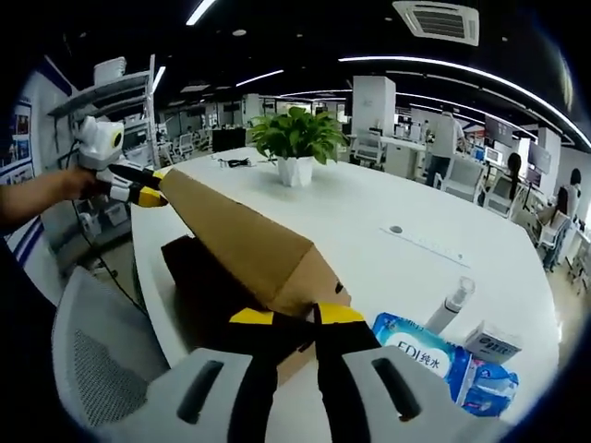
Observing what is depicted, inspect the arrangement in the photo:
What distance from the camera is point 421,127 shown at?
4.10m

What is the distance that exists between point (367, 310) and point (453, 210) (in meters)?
0.64

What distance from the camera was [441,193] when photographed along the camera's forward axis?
780 millimetres

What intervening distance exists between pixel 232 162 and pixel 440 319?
1200 mm

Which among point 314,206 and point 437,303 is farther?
point 314,206

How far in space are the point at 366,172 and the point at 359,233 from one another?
0.63m

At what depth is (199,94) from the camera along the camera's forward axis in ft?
17.25

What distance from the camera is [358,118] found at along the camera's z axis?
504.2 cm

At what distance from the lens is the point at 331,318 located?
0.09 m

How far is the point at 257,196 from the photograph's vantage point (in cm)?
71.9

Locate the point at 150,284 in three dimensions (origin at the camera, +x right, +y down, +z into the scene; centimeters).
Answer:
(-31.8, 14.5, 31.8)

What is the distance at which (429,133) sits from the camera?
2069 millimetres

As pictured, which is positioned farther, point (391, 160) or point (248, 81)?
point (248, 81)

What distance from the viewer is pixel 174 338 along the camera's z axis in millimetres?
226

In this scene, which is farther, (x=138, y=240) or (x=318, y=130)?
(x=318, y=130)

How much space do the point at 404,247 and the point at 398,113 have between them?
22.606 ft

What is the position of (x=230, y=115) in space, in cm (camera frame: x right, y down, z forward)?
(-241.5, -376.1, 615.0)
